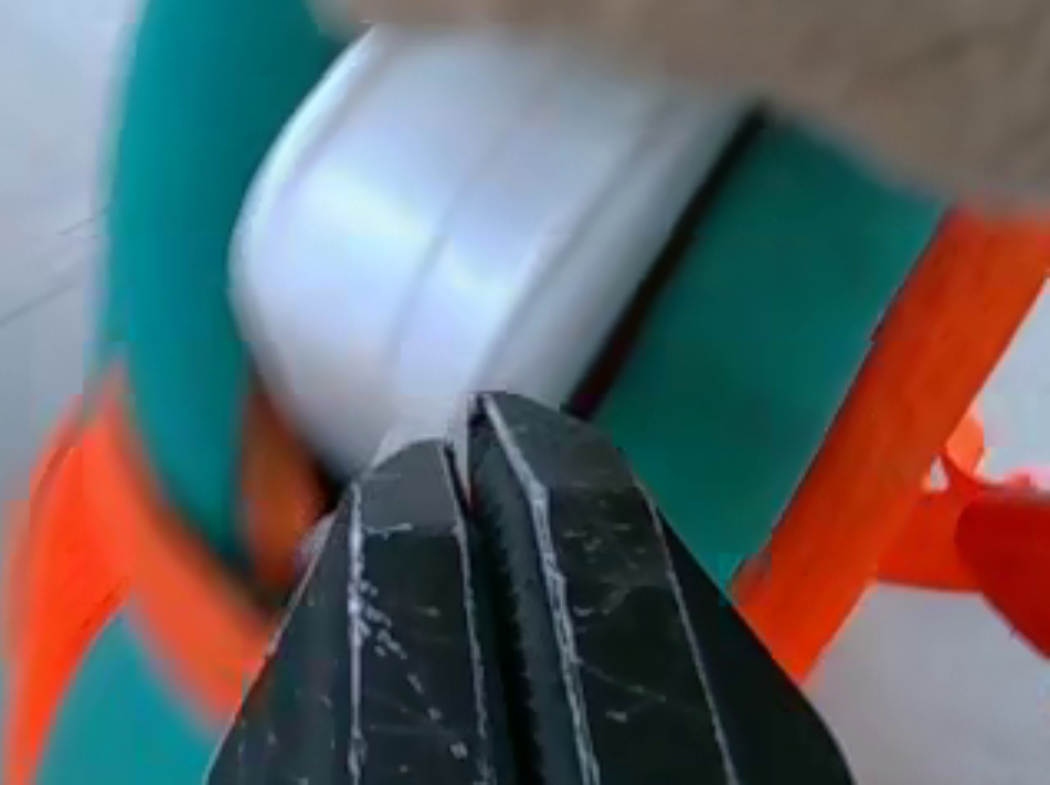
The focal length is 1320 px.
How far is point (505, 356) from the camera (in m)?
0.101
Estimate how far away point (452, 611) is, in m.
0.068
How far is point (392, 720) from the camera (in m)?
0.062
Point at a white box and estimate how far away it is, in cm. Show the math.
Position in the image: (452, 246)
Endpoints: (285, 128), (612, 330)
Size in pixels = √((612 − 285)² + (330 − 128)²) = 384 px
Real size ≈ 3.1 cm
Depth = focal length × real size / size in pixels = 1320 × 3.1 / 384 = 10.7 cm
